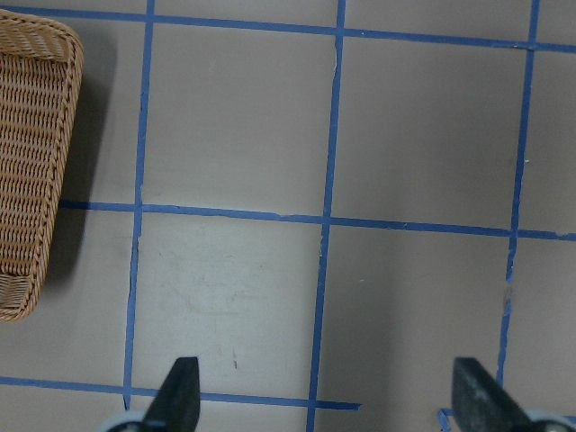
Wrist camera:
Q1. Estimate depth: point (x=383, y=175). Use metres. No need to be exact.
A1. 0.53 m.

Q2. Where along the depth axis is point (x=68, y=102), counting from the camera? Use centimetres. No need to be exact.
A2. 50 cm.

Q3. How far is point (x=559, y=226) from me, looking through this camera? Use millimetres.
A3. 534 mm.

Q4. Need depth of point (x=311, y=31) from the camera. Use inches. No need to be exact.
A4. 21 in.

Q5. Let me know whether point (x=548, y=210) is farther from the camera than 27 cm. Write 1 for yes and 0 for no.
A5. 1

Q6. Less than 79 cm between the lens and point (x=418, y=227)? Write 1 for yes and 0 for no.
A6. 1

